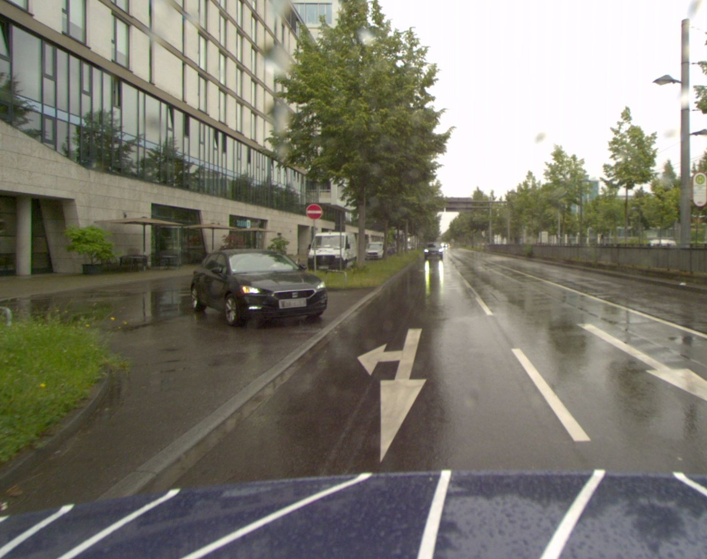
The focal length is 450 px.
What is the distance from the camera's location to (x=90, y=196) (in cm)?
2421

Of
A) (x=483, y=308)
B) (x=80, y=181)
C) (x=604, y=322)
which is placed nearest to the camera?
(x=604, y=322)

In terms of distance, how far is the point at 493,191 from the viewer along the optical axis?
75.0m

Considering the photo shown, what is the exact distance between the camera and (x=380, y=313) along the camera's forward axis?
35.1 ft

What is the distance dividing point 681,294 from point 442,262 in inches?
1307

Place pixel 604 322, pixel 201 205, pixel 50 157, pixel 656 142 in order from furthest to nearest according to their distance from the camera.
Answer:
pixel 201 205 → pixel 50 157 → pixel 656 142 → pixel 604 322

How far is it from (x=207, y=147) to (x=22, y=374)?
104 ft

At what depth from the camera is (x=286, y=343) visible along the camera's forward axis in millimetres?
8098

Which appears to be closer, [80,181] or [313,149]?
[313,149]

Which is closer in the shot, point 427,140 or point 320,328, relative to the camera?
point 320,328

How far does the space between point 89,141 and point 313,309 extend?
67.0 ft

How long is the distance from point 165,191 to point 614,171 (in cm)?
2529

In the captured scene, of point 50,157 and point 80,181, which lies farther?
point 80,181

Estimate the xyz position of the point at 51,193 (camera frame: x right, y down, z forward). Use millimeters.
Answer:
(-12351, -3761, 22073)

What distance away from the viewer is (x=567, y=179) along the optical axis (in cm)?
2665

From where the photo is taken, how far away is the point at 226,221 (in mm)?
37579

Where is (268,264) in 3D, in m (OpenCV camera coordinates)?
(-1.76, -0.37, 10.73)

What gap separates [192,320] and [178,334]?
1.65 meters

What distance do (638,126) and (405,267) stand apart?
14.8 meters

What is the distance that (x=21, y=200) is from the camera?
21.9 metres

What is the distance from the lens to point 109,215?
25483mm

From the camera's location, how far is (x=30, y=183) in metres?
21.0

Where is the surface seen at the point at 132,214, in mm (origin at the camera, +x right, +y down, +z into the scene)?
(-11347, -3582, 27083)
